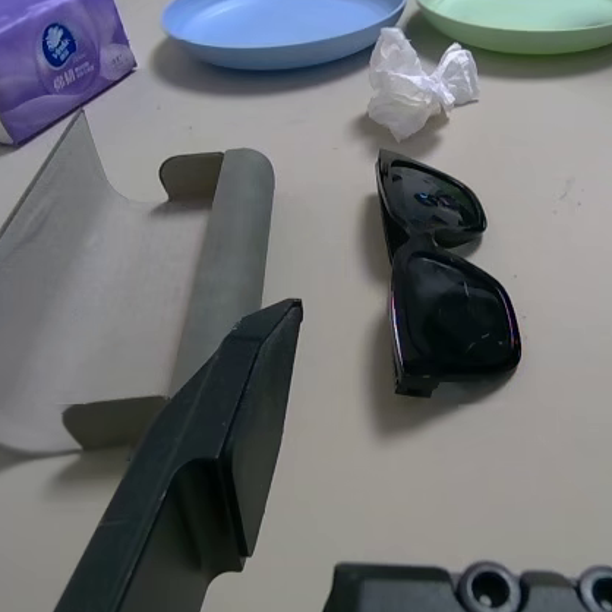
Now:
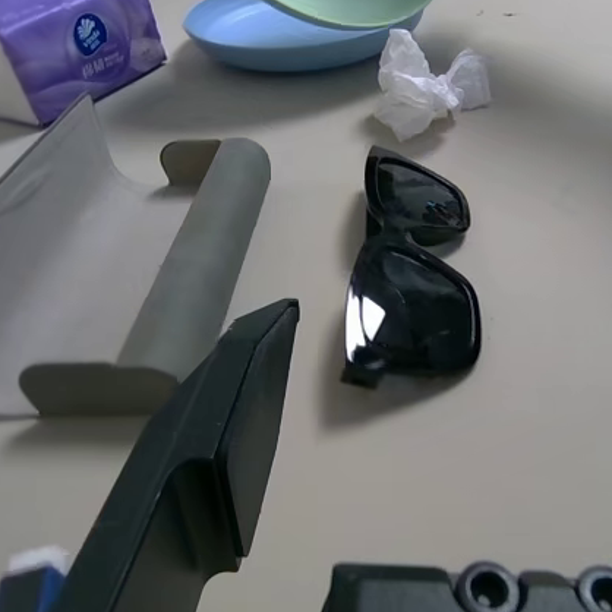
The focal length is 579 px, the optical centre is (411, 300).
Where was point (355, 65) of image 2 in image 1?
[342, 60]
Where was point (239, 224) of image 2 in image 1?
[258, 239]
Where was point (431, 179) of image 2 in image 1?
[441, 180]
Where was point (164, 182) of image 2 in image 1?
[164, 198]
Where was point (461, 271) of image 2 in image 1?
[490, 272]
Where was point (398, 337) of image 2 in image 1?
[442, 343]
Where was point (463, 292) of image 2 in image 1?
[496, 293]
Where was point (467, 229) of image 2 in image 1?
[485, 228]
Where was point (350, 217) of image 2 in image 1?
[365, 220]
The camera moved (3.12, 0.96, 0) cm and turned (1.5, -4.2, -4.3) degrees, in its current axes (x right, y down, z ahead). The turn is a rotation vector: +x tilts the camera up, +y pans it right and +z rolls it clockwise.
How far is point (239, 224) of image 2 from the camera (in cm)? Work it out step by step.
Match in image 1: (258, 239)
Lens distortion: small
Corrected for the turn = (258, 239) rotated by (-1.5, 4.2, 4.3) degrees = (307, 246)
Shift in x = 307 - 239 = 68 px
Pixels from centre = 307 - 411 = -104 px
Depth = (focal length * move right - pixels from centre * move ahead) / shift = (579 * 3.12 - (-104) * 0) / 68 = (1806.48 - 0) / 68 = 1806.48 / 68 = 26.6 cm
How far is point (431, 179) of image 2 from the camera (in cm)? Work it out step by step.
Match in image 1: (441, 180)
Lens distortion: small
Corrected for the turn = (441, 180) rotated by (-1.5, 4.2, 4.3) degrees = (492, 199)
Shift in x = 492 - 431 = 61 px
Pixels from centre = 492 - 411 = 81 px
Depth = (focal length * move right - pixels from centre * move ahead) / shift = (579 * 3.12 - 81 * 0) / 61 = (1806.48 - 0) / 61 = 1806.48 / 61 = 29.6 cm
